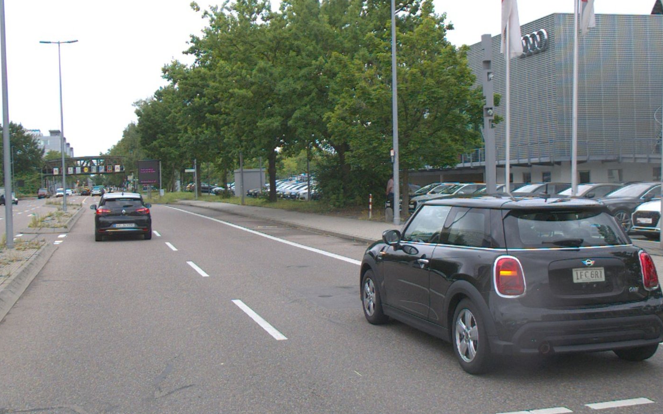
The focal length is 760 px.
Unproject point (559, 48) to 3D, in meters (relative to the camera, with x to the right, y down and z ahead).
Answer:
(15.04, -10.04, 50.55)

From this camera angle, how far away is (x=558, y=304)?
18.3ft

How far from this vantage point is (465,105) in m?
28.2

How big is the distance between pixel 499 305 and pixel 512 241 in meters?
0.50

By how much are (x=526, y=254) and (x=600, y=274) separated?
1.72ft

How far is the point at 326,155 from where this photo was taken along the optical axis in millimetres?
38564

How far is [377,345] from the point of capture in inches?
298

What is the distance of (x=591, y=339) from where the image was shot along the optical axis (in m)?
5.47

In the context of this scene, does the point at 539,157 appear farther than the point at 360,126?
Yes

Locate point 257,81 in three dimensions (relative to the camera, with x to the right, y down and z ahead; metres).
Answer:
(-3.25, -5.23, 32.99)

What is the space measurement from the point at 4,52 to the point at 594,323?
1711 cm

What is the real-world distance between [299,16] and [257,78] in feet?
14.9

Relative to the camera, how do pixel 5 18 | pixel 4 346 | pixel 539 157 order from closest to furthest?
pixel 4 346 < pixel 5 18 < pixel 539 157

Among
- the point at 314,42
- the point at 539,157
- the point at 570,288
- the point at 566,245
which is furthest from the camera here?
the point at 539,157

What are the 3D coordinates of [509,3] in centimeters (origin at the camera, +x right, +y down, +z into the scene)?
(484, -527, 2064)

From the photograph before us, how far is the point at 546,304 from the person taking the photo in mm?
5545

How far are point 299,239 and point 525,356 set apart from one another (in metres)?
18.0

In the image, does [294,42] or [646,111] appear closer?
[294,42]

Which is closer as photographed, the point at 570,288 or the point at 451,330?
the point at 570,288

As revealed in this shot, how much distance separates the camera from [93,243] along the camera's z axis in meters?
23.2

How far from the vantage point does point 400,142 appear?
2940cm

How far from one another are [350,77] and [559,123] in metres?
27.4

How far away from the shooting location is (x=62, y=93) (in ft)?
154
